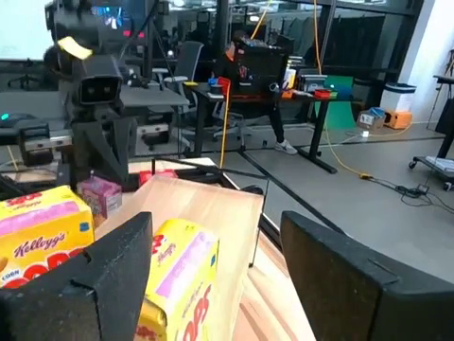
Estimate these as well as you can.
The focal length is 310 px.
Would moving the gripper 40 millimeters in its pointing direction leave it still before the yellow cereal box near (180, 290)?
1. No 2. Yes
1.
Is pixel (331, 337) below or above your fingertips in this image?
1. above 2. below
2.
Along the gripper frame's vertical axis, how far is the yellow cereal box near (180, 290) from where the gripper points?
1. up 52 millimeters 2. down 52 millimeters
2.
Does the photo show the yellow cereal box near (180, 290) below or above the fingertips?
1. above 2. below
2.
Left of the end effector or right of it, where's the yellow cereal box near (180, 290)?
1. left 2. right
1.
